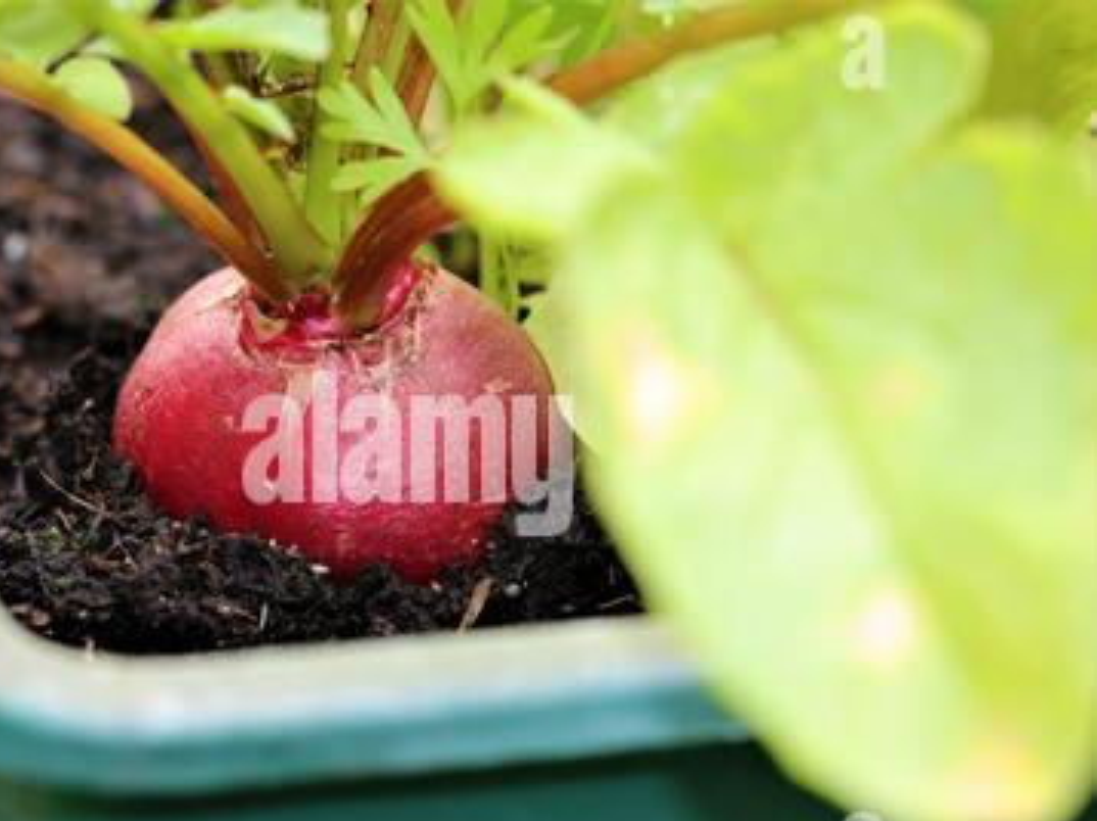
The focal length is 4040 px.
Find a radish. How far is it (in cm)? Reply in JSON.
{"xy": [353, 366], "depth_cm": 29.8}
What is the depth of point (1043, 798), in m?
0.23
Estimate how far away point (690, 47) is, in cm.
27.7
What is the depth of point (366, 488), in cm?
29.7
